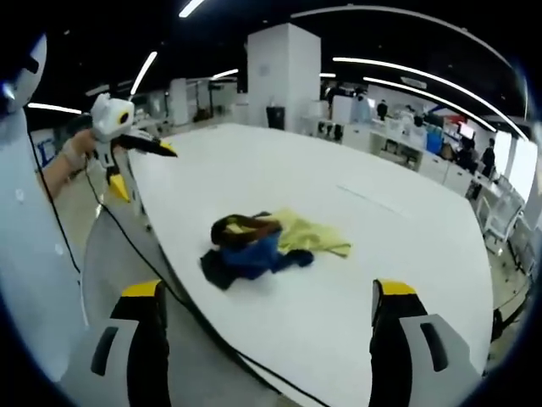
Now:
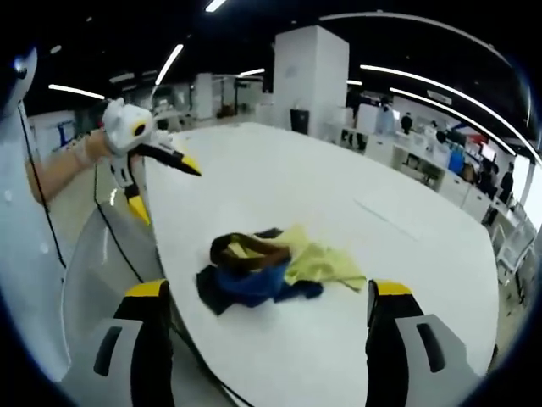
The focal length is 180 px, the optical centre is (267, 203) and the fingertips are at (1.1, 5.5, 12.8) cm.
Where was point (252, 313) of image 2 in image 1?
[253, 285]
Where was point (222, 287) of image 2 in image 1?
[226, 260]
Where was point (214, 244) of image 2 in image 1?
[214, 227]
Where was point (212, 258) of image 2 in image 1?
[214, 239]
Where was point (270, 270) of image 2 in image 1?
[265, 241]
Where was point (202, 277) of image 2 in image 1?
[206, 259]
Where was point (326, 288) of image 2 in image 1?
[316, 257]
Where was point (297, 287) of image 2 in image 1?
[290, 257]
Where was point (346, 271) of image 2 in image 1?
[332, 240]
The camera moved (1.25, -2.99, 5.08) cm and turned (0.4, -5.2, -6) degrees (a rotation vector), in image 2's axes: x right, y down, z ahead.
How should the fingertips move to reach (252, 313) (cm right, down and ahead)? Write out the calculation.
Match in image 1: (253, 285)
Lens distortion: too large to triangulate
Depth ≈ 25.2 cm
Right of the camera ≈ -2.5 cm
Down from the camera ≈ 17.7 cm
From the fingertips = (right, down, depth) − fingertips = (-2.5, 17.7, 25.2) − (1.1, 5.5, 12.8) = (-3.6, 12.2, 12.4) cm
Between the fingers? no
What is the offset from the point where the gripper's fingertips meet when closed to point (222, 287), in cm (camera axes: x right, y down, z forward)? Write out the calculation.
Match in image 1: (226, 260)
Lens distortion: too large to triangulate
Depth ≈ 23.4 cm
Right of the camera ≈ -6.6 cm
Down from the camera ≈ 12.0 cm
From the fingertips = (right, down, depth) − fingertips = (-6.6, 12.0, 23.4) − (1.1, 5.5, 12.8) = (-7.7, 6.5, 10.6) cm
Between the fingers? no
